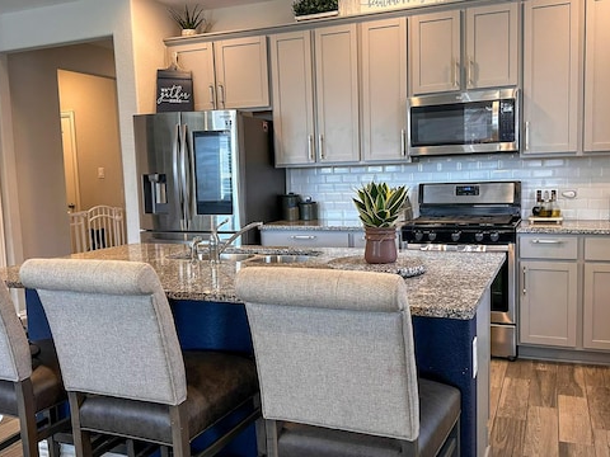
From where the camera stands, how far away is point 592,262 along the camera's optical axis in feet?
11.3

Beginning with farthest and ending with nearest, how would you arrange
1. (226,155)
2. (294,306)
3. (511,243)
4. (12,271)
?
(226,155)
(511,243)
(12,271)
(294,306)

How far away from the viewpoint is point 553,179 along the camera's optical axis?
13.2 feet

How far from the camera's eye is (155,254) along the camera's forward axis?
112 inches

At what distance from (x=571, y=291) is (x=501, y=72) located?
4.99ft

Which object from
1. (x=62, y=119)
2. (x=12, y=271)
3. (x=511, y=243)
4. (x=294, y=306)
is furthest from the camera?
(x=62, y=119)

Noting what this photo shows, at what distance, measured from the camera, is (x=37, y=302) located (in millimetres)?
2517

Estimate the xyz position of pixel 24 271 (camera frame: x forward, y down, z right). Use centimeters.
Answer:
(167, 12, -81)

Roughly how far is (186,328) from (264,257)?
62cm

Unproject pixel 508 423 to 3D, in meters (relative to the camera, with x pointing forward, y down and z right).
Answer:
(2.81, 0.99, 1.03)

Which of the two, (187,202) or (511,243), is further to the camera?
(187,202)

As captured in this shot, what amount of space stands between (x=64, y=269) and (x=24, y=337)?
0.42 m

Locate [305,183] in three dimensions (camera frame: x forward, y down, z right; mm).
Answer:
(4875, -390, 8)

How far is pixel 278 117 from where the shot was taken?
4.50 meters

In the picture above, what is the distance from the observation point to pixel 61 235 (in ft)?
19.3

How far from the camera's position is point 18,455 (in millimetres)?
2684

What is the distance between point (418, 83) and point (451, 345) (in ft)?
8.78

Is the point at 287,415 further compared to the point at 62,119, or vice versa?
the point at 62,119

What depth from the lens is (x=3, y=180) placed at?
520cm

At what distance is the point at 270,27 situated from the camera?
4417 millimetres

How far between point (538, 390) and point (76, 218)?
5.16m

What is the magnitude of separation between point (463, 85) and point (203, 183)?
2.02 meters
